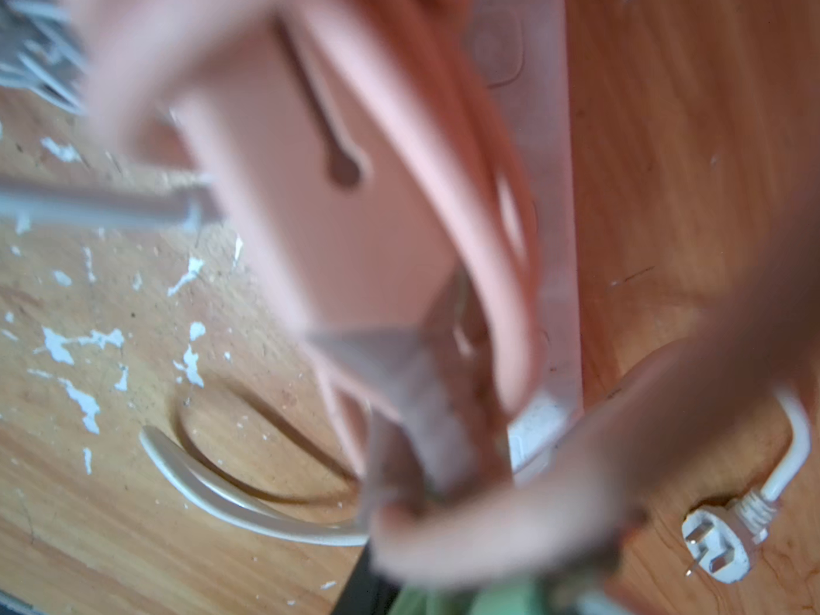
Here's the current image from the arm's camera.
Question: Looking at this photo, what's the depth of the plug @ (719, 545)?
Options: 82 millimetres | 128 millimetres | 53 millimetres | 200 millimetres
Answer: 200 millimetres

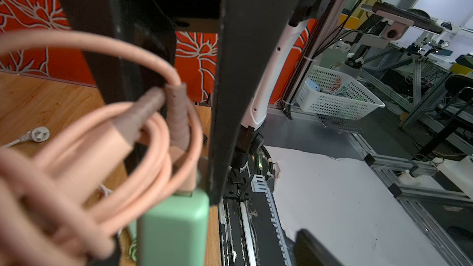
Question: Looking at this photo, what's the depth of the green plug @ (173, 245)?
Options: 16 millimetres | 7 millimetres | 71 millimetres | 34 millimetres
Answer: 71 millimetres

